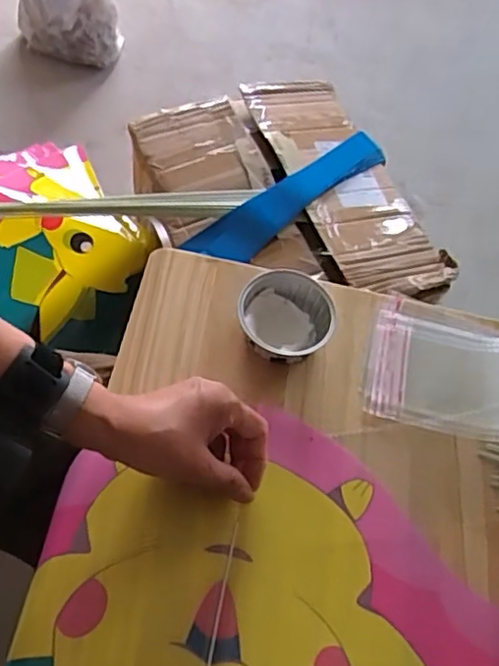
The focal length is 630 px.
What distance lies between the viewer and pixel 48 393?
383 millimetres

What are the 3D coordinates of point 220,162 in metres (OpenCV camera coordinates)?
(-0.045, -0.243, 0.922)

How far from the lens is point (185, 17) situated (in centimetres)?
172.6

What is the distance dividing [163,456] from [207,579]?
108 millimetres

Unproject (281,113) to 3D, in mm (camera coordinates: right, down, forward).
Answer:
(45, -334, 998)

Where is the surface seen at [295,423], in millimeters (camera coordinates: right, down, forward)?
(37, 77, 527)

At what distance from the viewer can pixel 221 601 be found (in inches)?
17.60

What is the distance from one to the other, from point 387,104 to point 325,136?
75.1cm

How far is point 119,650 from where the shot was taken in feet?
1.39

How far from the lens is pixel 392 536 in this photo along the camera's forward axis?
0.49 meters

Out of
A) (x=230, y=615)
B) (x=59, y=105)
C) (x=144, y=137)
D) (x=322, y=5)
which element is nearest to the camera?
(x=230, y=615)

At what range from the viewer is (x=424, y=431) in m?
0.54

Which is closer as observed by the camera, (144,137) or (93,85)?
(144,137)

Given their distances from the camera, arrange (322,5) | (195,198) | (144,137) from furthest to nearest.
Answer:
(322,5), (144,137), (195,198)

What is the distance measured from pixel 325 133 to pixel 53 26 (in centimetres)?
83.7

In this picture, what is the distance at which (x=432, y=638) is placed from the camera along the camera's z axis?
0.46 m

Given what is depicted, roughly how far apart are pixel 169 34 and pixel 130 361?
1378mm

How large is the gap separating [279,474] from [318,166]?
1.863 feet

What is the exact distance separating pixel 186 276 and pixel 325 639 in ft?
1.07

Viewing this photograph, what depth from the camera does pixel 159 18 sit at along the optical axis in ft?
5.67

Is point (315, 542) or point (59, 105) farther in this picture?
point (59, 105)

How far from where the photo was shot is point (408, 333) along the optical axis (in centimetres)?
58.9

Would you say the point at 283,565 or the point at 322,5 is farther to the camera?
the point at 322,5
